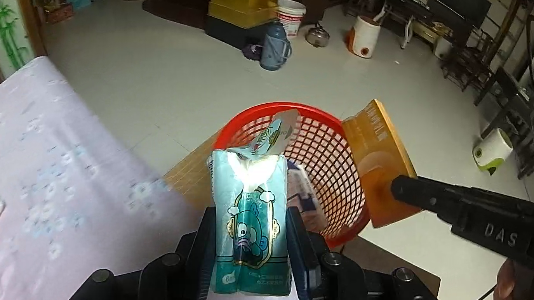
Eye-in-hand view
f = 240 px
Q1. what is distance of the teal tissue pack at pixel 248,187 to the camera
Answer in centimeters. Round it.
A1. About 11 centimeters.

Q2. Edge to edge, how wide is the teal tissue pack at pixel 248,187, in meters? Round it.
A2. 0.03 meters wide.

